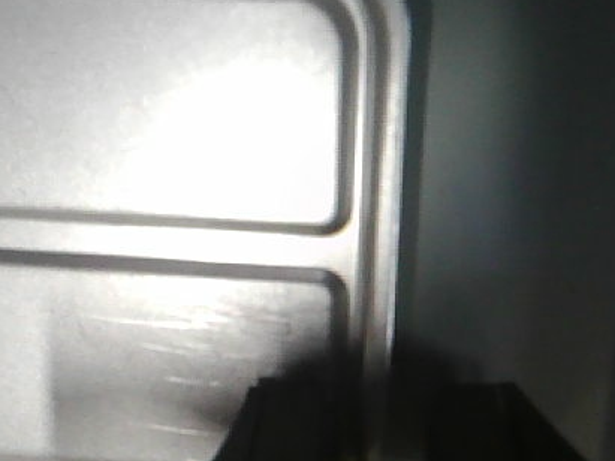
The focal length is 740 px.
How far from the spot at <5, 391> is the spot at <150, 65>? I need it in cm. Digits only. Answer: 6.1
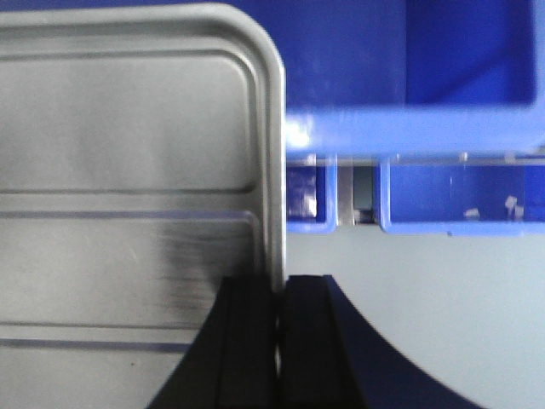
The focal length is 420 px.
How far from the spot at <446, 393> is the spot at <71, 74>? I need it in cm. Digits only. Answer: 11.8
